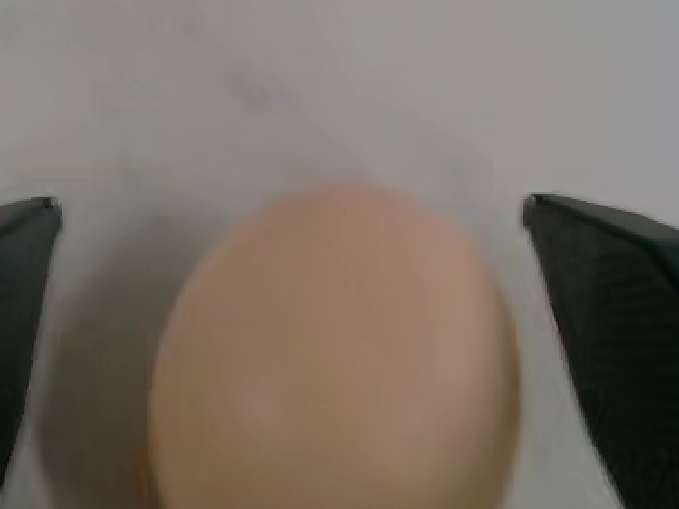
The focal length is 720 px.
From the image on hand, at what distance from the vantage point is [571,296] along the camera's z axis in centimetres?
9.2

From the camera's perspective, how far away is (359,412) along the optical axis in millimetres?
77

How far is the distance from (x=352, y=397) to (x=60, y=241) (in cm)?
5.5

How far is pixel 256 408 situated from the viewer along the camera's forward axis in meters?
0.075

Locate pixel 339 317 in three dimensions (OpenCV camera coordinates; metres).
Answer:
(0.000, 0.007, 0.080)

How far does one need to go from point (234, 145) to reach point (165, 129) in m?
0.012

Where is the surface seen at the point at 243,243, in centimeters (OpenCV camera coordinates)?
(-1.2, -0.1, 8.6)

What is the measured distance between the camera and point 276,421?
0.075 meters

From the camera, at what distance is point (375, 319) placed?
0.081 meters

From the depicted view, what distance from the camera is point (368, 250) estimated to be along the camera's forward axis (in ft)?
0.281

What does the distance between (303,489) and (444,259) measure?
3.2 centimetres

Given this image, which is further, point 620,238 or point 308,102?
point 308,102

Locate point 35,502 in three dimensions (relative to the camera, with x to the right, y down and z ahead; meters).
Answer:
(-0.038, 0.031, 0.088)

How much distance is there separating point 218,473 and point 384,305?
2.5 centimetres

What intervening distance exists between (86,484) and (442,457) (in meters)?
0.045

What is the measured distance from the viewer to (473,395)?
0.276 feet

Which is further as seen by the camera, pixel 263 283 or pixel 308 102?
pixel 308 102

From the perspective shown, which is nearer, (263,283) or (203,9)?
(263,283)

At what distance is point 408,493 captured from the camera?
7.7 centimetres

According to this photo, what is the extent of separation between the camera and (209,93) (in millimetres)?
125
